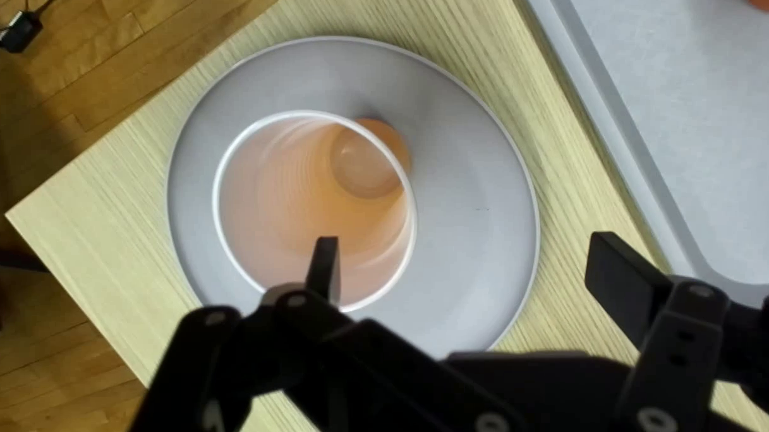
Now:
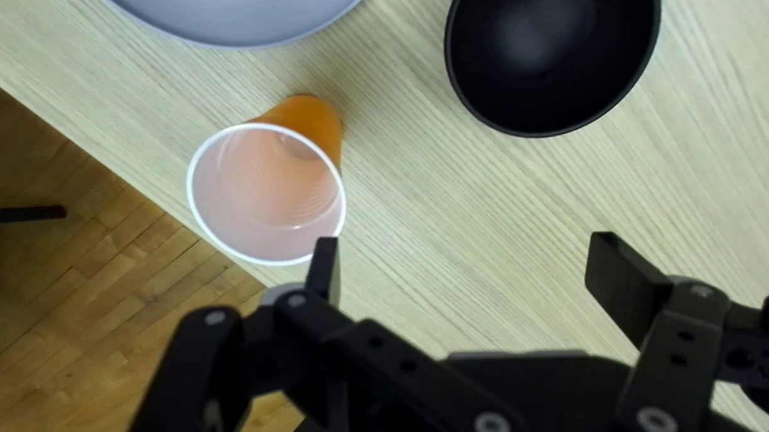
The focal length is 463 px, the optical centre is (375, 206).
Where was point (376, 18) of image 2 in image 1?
hidden
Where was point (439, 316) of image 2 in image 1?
out of view
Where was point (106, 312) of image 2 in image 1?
[103, 371]
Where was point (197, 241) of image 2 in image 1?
hidden
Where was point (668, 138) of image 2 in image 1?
out of view
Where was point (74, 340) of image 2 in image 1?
[64, 386]
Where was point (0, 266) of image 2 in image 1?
[23, 302]
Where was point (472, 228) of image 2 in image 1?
out of view
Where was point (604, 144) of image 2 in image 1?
out of view
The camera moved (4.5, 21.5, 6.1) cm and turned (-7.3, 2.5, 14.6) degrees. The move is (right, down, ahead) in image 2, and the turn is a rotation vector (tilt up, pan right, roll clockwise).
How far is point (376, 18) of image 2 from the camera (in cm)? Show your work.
Same point in image 1: hidden, so can't triangulate
Estimated depth ≈ 32.3 cm
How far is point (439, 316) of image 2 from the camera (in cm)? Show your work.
Same point in image 1: out of view, so can't triangulate
Estimated depth ≈ 44.4 cm
